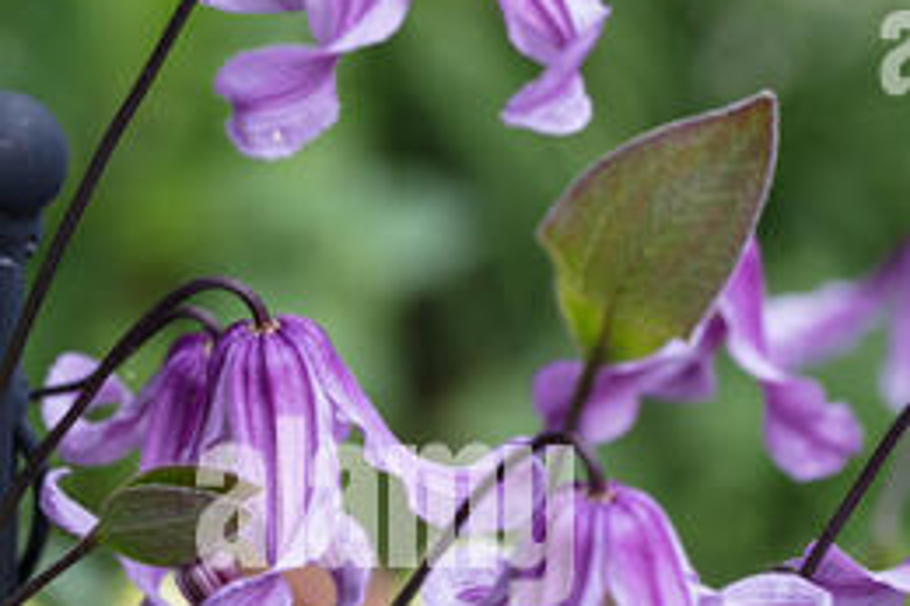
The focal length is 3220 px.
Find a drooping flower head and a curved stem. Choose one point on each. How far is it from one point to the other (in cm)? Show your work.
Drooping flower head: pixel (278, 467), depth ~ 42.8 cm
Curved stem: pixel (120, 131), depth ~ 41.2 cm
Gap in the image plane ~ 4.7 cm
Depth gap = 42.8 - 41.2 = 1.6 cm
Distance = sqrt(gap in the image plane**2 + depth gap**2) = sqrt(4.7**2 + 1.6**2) = 5.0 cm
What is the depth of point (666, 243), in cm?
39.0
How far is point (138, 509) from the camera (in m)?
0.426
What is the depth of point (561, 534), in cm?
39.6
